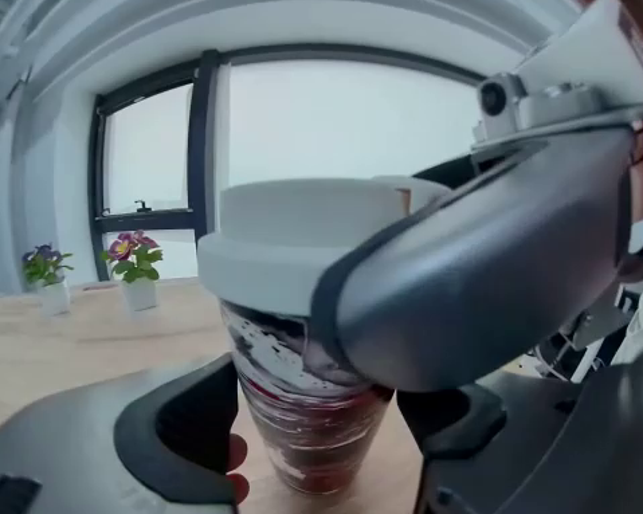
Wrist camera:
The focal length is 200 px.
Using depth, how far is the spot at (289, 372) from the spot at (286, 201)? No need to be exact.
59 millimetres

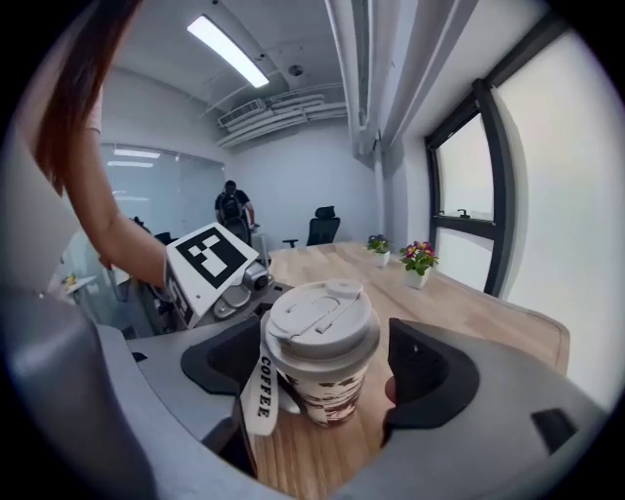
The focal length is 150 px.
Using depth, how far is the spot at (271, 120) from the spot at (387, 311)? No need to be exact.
3210 millimetres

